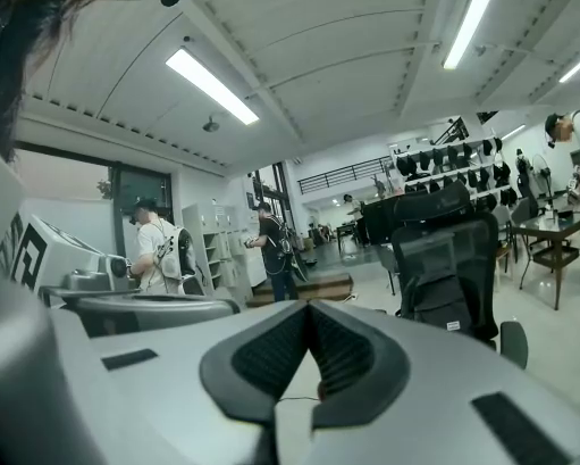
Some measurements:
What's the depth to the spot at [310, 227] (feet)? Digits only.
16.7
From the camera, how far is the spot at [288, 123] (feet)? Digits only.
7.3
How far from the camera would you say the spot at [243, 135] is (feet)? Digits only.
8.4
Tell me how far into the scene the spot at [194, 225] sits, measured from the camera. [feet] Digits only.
8.0
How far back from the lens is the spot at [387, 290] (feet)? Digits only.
7.1
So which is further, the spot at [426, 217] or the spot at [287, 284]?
spot at [287, 284]
